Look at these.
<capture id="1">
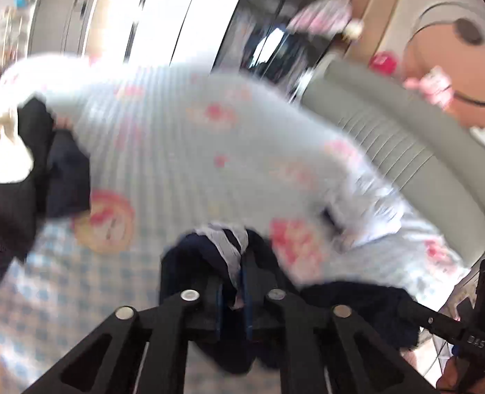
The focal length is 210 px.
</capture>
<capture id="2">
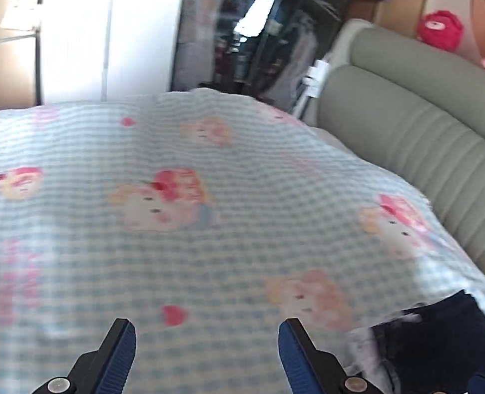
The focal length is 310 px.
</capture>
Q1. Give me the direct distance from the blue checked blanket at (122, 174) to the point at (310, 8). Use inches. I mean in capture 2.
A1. The distance is about 73.1 inches.

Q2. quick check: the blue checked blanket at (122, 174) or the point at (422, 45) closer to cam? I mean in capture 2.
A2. The blue checked blanket at (122, 174), I think.

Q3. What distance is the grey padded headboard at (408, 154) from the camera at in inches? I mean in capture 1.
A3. Somewhere near 27.9 inches.

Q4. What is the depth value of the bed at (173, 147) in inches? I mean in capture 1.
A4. I'd say 20.4 inches.

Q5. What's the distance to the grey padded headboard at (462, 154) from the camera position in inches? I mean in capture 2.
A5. The depth is 28.2 inches.

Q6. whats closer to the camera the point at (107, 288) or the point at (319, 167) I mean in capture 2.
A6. Looks like the point at (107, 288).

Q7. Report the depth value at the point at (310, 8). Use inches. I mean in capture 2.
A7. 70.1 inches from the camera.

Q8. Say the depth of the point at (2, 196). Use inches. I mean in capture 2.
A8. It's roughly 18.7 inches from the lens.

